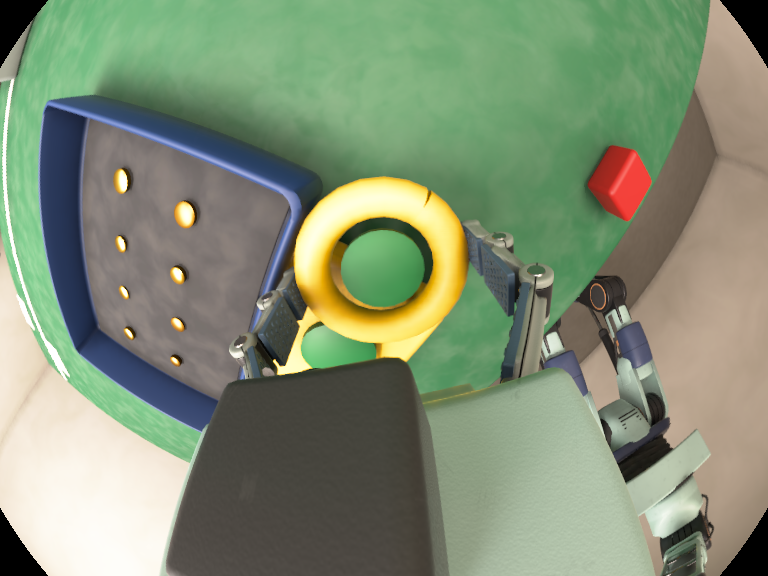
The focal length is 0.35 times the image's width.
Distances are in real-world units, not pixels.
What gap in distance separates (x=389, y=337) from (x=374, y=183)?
3.94 inches

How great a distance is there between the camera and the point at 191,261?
0.226 metres

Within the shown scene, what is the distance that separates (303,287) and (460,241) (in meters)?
0.099

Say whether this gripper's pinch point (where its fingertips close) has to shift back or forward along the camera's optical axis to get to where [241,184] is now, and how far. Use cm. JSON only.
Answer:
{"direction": "forward", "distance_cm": 2.0}

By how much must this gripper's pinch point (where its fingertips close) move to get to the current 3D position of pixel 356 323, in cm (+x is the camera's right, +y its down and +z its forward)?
(-1.7, 3.8, 0.2)

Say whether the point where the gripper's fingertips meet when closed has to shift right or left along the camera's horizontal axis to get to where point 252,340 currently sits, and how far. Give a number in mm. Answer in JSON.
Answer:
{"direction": "left", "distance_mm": 62}

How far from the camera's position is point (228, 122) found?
6.65 inches

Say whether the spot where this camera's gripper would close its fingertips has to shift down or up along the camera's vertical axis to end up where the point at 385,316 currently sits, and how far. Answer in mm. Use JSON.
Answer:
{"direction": "down", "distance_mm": 34}

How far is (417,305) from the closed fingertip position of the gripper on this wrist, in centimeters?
3.5

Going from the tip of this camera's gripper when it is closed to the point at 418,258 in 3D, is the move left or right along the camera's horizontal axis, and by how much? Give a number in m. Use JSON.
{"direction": "right", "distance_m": 0.022}

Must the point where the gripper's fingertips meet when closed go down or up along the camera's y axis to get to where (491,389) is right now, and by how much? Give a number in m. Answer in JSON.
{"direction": "down", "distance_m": 0.034}

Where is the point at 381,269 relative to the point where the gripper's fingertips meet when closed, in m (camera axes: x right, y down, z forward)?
(0.000, 0.003, -0.011)

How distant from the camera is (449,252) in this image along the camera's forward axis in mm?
154

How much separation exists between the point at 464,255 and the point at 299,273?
10.1 centimetres

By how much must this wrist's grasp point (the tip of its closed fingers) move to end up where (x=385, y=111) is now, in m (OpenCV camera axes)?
(0.002, -0.122, 0.004)

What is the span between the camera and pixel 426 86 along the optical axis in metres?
0.164

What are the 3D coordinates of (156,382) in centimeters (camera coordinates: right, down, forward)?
(-37.6, 15.6, 30.8)

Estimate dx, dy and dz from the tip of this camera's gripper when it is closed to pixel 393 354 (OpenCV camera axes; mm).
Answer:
(10, 77, 74)

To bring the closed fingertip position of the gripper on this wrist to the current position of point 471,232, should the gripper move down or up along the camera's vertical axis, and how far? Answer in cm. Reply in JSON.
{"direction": "up", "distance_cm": 1.8}

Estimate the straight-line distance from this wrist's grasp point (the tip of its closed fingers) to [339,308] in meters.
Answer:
0.039
